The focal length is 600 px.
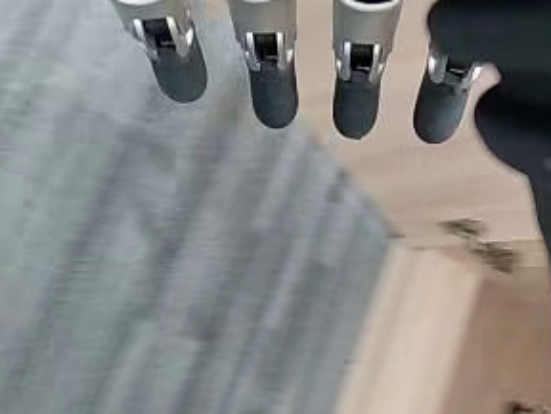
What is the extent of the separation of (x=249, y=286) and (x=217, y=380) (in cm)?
11.4

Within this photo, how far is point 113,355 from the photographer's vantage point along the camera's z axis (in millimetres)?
618

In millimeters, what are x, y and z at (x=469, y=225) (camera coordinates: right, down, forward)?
(208, 19, 626)

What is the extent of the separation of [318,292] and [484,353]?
24.0 centimetres

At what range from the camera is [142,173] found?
660mm

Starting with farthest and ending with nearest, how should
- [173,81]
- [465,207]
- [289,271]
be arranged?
[289,271] > [465,207] > [173,81]

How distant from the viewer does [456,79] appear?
150 mm

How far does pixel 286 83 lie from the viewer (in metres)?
0.195

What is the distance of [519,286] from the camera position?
671 mm

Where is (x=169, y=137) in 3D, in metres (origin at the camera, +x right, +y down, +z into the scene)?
(-0.115, -0.076, 0.680)

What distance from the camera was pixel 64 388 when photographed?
592 mm

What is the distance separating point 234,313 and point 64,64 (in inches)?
12.44

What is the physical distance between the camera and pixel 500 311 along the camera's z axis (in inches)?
29.28

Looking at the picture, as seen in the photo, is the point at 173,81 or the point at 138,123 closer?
the point at 173,81

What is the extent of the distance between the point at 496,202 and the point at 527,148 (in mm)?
537

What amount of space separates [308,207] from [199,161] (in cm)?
14.8

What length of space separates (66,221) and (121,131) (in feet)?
0.370

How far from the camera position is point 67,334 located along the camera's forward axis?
602mm

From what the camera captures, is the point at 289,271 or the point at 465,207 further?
the point at 289,271

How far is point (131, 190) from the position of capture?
2.140 ft

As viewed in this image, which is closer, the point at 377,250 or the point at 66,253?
the point at 66,253

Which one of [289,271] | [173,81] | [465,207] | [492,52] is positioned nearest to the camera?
[492,52]

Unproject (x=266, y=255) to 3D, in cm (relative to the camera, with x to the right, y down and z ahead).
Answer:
(-0.9, 5.9, 71.2)
